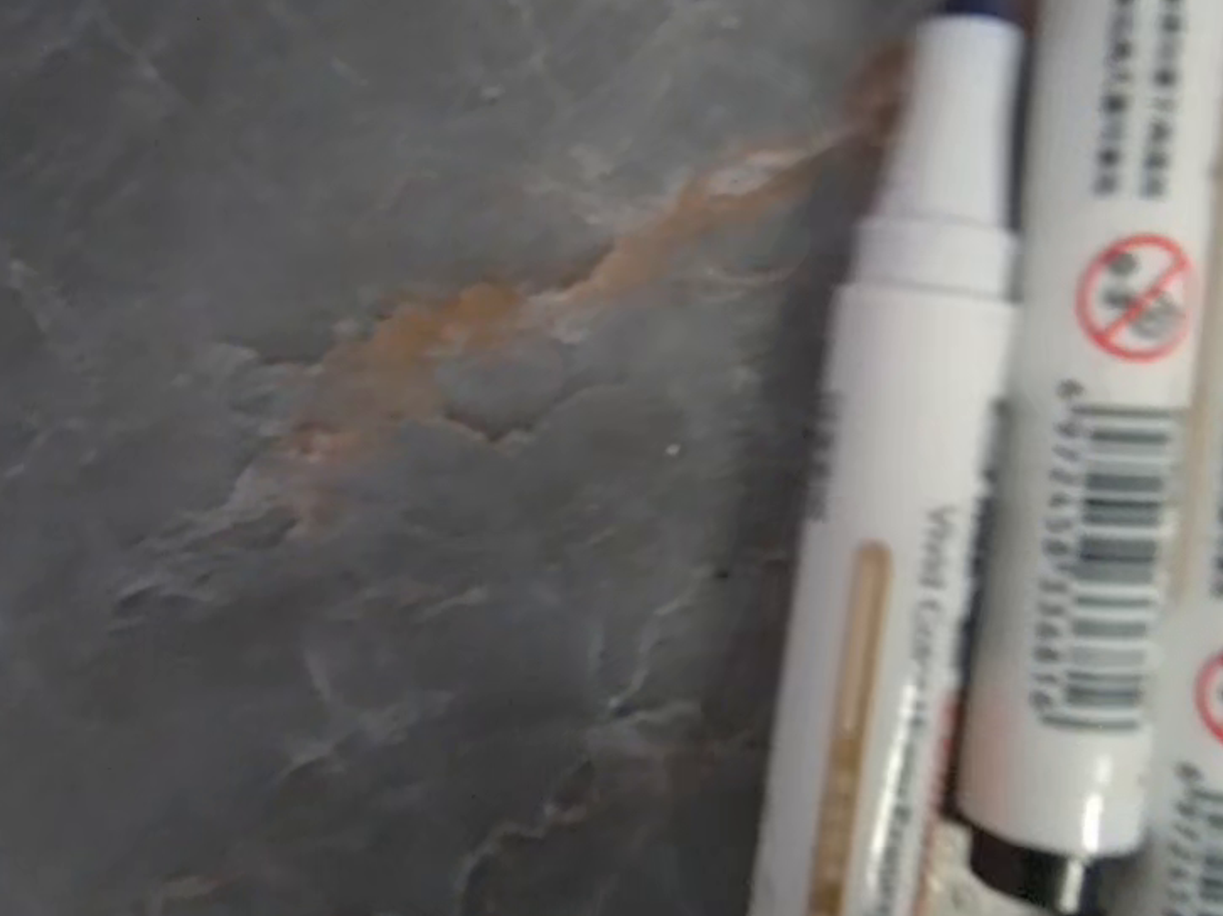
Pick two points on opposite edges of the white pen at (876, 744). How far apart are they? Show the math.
Actual size ≈ 1.3 cm
Edges: (774, 729), (941, 755)
Apparent size = √((941 − 774)² + (755 − 729)²) = 169 px
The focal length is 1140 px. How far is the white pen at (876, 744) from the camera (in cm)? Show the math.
Depth = focal length × actual size ÷ apparent size = 1140 × 1.3 ÷ 169 = 8.8 cm
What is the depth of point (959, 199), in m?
0.090
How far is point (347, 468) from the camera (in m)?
0.097
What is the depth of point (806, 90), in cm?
9.5
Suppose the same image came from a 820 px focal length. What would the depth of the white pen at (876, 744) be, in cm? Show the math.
Depth = focal length × actual size ÷ apparent size = 820 × 1.3 ÷ 169 = 6.3 cm
